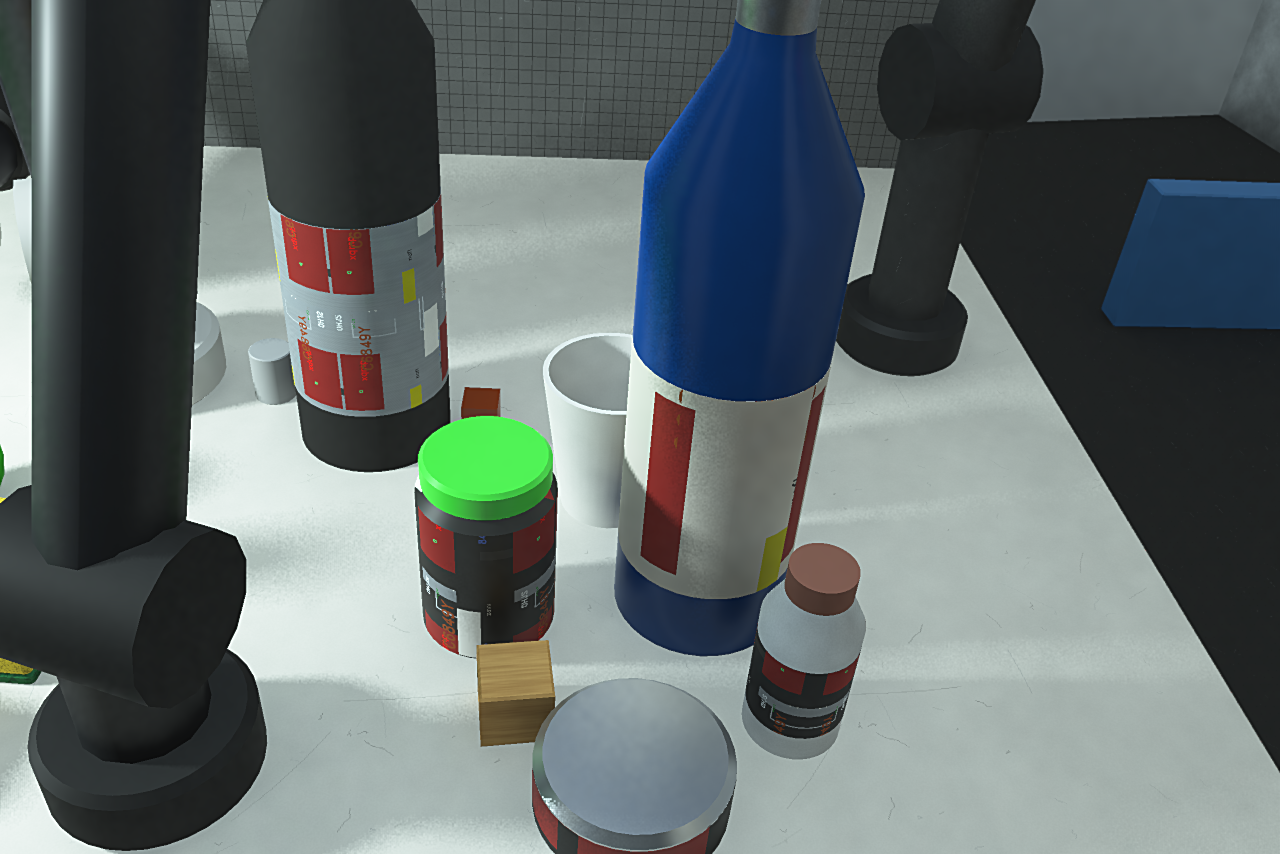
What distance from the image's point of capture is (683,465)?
19.45 inches

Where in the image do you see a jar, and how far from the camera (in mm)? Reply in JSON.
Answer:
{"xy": [486, 533], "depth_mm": 496}

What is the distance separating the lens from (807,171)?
1.381 feet

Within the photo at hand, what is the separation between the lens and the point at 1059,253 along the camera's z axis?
114.88 inches

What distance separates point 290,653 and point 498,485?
5.71 inches

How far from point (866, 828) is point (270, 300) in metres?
0.534

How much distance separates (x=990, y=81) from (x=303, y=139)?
38.5 cm

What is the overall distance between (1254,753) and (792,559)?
25.2 cm

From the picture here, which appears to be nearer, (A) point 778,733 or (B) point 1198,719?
(A) point 778,733

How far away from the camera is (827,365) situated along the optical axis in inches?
19.12

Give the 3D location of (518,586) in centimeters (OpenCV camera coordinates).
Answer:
(-5.5, 7.3, 52.1)

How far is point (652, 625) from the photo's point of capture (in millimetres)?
560

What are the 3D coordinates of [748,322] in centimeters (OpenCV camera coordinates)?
(4.2, -4.1, 44.5)

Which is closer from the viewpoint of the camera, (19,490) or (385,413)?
(19,490)

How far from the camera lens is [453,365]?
0.746m

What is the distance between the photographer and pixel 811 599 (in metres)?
0.468

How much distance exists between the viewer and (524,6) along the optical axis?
93.0cm

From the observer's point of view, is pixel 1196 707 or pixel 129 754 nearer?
pixel 129 754
